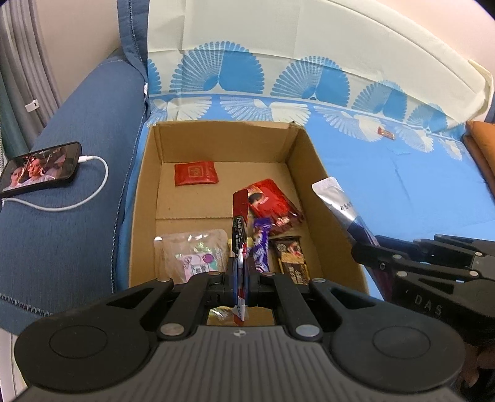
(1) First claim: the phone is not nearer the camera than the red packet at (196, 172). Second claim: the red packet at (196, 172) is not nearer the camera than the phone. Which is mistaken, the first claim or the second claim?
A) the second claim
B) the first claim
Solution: B)
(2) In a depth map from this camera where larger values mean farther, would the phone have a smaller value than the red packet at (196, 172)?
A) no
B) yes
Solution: B)
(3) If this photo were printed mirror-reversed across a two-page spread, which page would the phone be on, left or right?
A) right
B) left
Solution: A)
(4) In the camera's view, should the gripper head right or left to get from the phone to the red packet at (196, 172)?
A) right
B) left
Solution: A)
